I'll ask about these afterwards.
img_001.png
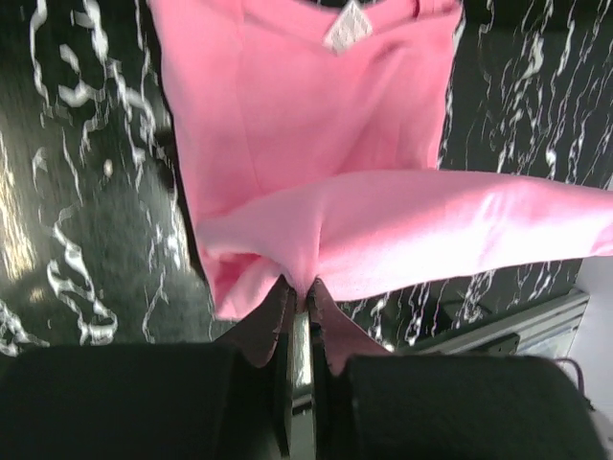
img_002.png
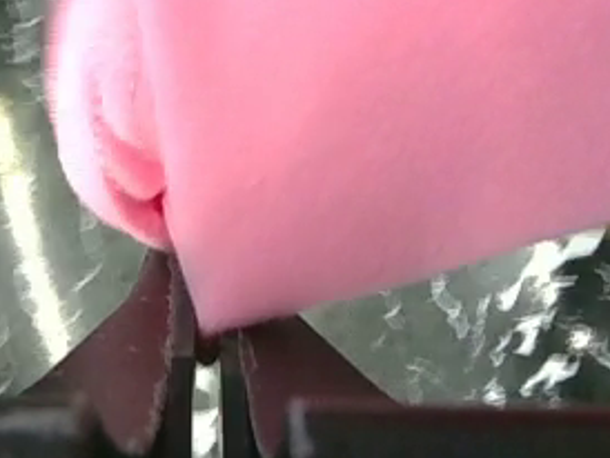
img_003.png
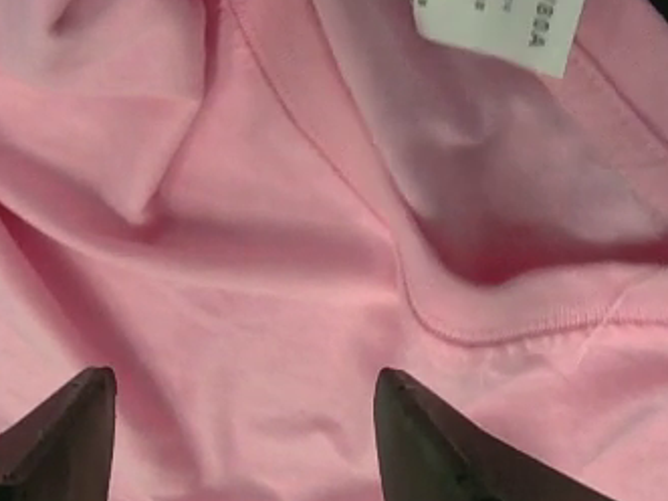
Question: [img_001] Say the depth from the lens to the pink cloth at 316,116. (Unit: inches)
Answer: 11.6 inches

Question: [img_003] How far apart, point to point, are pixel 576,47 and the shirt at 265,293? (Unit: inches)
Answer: 4.2 inches

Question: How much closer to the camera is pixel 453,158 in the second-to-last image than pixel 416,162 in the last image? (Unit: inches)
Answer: 2.3 inches

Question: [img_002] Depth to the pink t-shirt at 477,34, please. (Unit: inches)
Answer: 4.6 inches

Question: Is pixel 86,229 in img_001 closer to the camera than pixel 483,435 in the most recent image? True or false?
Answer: False

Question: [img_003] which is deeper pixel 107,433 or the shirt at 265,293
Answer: The shirt at 265,293

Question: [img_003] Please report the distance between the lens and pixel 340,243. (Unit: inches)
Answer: 8.0 inches

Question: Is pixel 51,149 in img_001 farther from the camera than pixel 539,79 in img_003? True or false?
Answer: True

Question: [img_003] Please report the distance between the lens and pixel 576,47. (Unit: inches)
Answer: 6.1 inches

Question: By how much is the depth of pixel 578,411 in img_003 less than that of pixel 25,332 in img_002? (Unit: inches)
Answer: 8.4 inches

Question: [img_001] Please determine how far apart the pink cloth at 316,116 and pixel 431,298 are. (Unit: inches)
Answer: 11.5 inches

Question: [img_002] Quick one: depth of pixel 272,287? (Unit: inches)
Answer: 4.6 inches

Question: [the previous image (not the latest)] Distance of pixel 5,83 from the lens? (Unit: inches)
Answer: 14.3 inches

